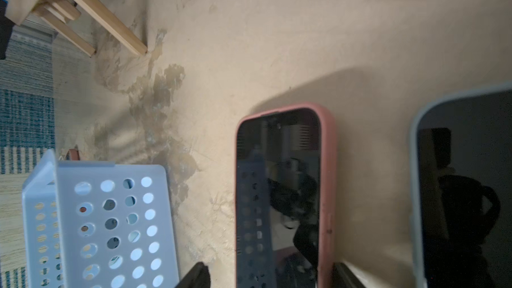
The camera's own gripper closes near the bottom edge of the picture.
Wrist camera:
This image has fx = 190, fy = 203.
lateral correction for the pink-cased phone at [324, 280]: right
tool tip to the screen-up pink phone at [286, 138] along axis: 4.0 cm
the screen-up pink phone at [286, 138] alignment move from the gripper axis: 0.9 cm to the right, 5.3 cm up
